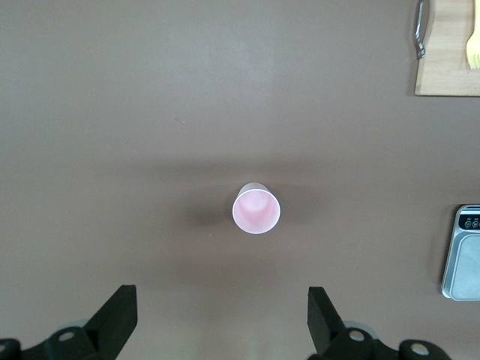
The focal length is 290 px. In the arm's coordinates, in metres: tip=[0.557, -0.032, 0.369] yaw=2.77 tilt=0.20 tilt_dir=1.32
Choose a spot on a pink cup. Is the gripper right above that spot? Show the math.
Pink cup: pixel (256, 210)
Where the gripper would land: (231, 159)
Error right in the picture ≈ 0.044 m
Error up in the picture ≈ -0.096 m
Picture right, in the arm's axes = (cos(yaw), sin(yaw)) = (cos(2.77), sin(2.77)) = (-0.932, 0.363)
Picture up, in the arm's axes = (-sin(yaw), cos(yaw)) = (-0.363, -0.932)
Move = error right * picture right + error up * picture up = 0.044 * (-0.932, 0.363) + (-0.096) * (-0.363, -0.932) = (-0.006, 0.105) m
Goal = tip + move = (0.557, -0.032) + (-0.006, 0.105) = (0.551, 0.073) m
Length of the move = sqrt((-0.006)^2 + 0.105^2) = 0.105 m
Lined up (within 0.02 m)? 0.105 >= 0.02, so no
